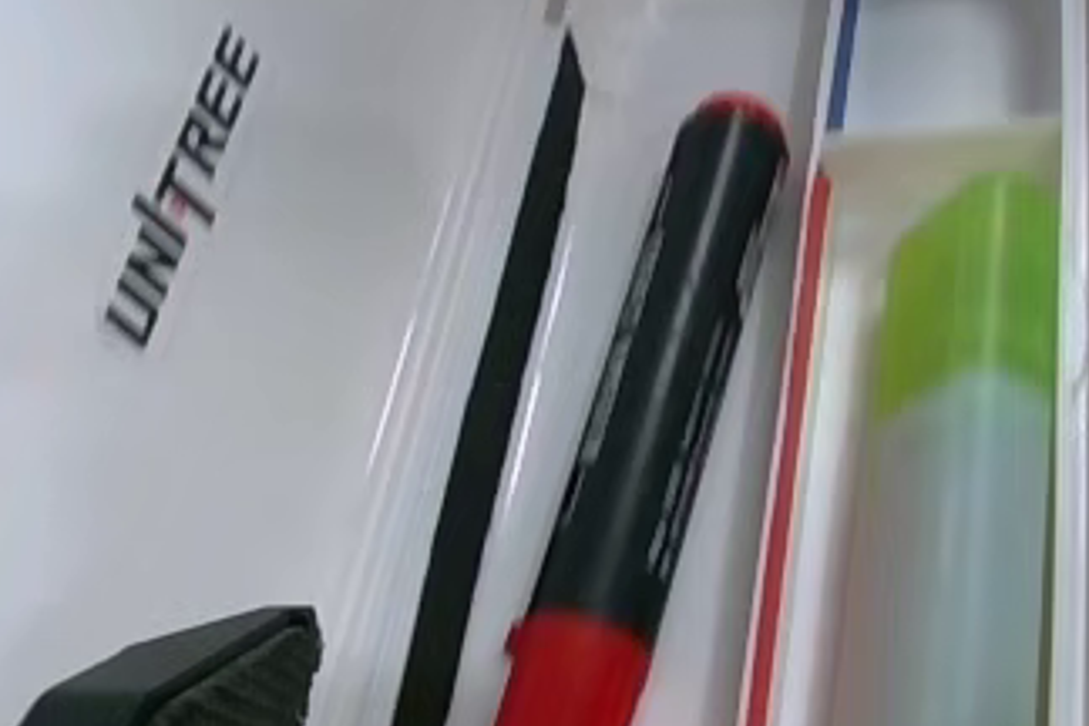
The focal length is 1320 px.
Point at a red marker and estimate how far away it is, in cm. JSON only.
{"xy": [586, 647], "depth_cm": 15.4}
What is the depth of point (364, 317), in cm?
17.2
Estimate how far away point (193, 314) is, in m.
0.152
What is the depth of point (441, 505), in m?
0.169
